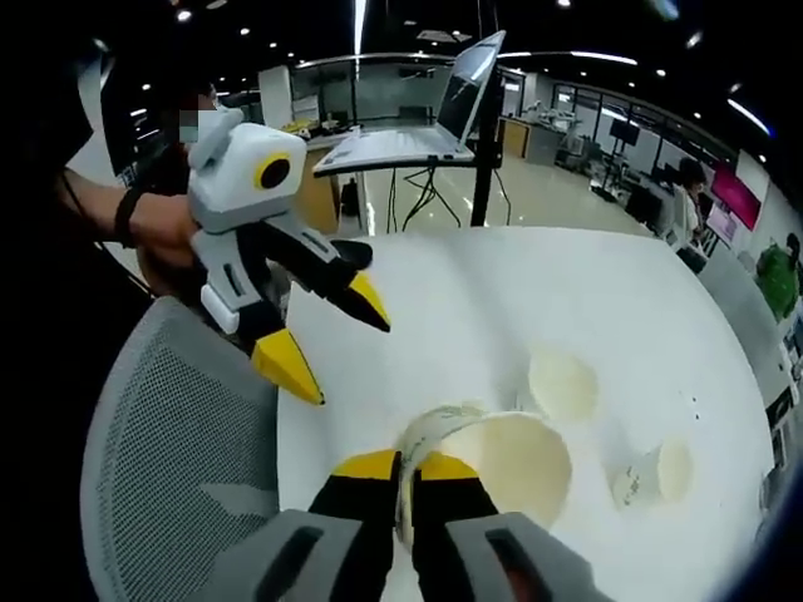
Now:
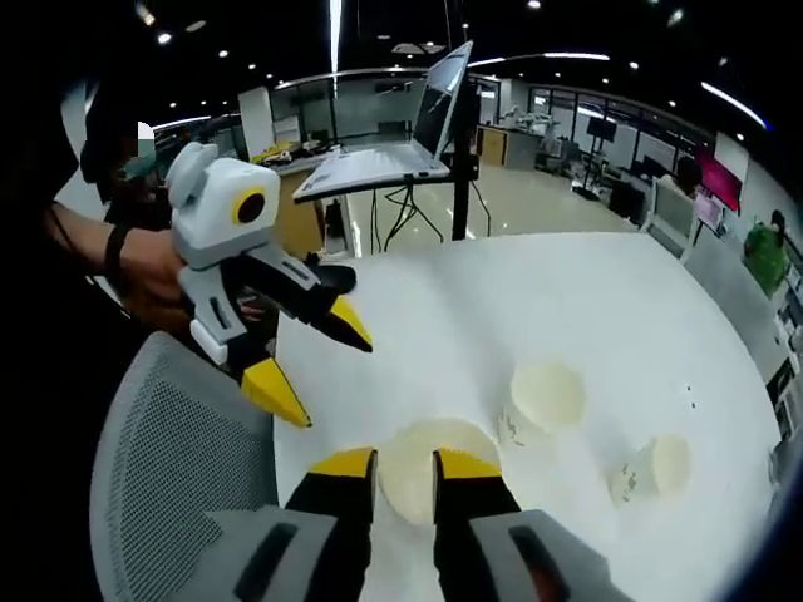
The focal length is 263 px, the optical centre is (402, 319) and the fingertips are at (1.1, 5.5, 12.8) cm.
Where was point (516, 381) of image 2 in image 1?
[532, 371]
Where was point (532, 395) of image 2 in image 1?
[547, 387]
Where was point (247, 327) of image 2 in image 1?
[262, 296]
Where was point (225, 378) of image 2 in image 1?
[233, 349]
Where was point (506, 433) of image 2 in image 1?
[517, 423]
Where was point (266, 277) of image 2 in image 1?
[284, 247]
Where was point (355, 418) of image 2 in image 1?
[369, 398]
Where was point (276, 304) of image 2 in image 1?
[292, 275]
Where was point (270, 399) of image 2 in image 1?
[282, 372]
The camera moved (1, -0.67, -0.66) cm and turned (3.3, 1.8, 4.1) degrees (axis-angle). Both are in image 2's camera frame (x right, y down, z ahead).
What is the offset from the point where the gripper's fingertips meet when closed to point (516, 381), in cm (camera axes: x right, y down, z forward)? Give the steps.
Match in image 1: (532, 371)
Lens distortion: too large to triangulate
Estimated depth ≈ 20.0 cm
Right of the camera ≈ 9.4 cm
Down from the camera ≈ 5.1 cm
Offset = (right, down, depth) - fingertips = (9.4, 5.1, 20.0) - (1.1, 5.5, 12.8) = (8.3, -0.4, 7.2) cm
Between the fingers? no
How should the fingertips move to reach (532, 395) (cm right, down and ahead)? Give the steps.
Match in image 1: (547, 387)
Lens distortion: too large to triangulate
Estimated depth ≈ 19.2 cm
Right of the camera ≈ 10.7 cm
Down from the camera ≈ 6.3 cm
Offset = (right, down, depth) - fingertips = (10.7, 6.3, 19.2) - (1.1, 5.5, 12.8) = (9.6, 0.8, 6.4) cm
Between the fingers? no
